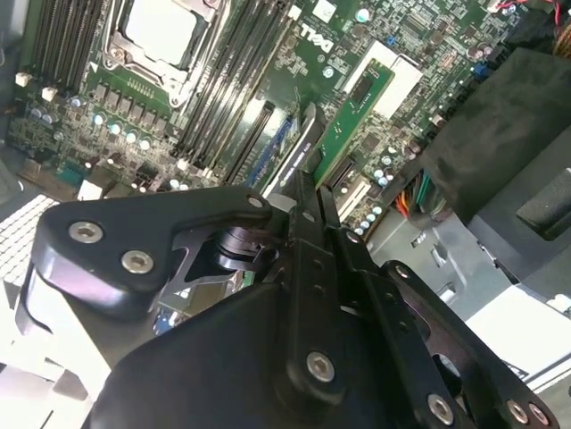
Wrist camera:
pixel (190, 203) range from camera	101 mm.
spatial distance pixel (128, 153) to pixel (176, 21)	120 mm.
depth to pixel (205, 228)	99 mm.
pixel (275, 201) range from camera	141 mm.
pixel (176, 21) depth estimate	249 mm.
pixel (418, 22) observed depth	248 mm.
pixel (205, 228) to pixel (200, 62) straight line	208 mm.
